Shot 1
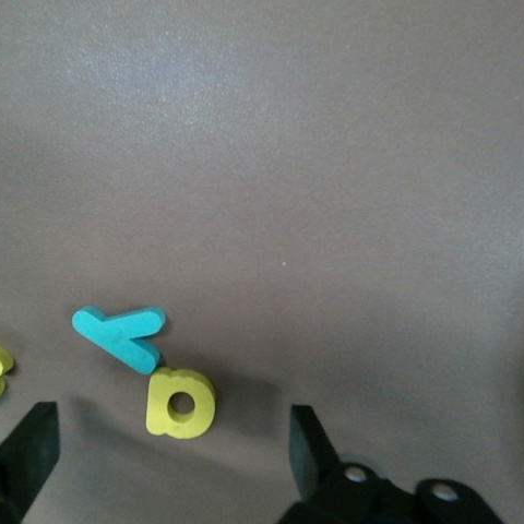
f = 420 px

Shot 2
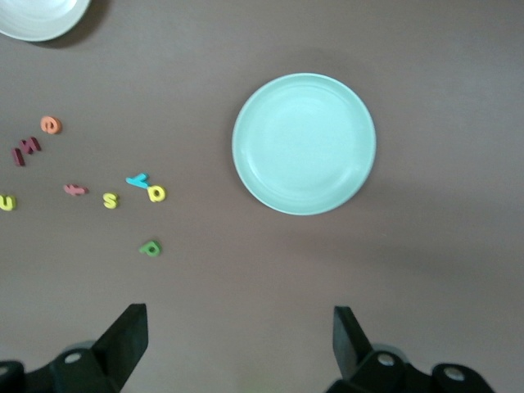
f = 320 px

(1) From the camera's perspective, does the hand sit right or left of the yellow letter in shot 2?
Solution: right
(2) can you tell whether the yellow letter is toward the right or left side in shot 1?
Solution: left
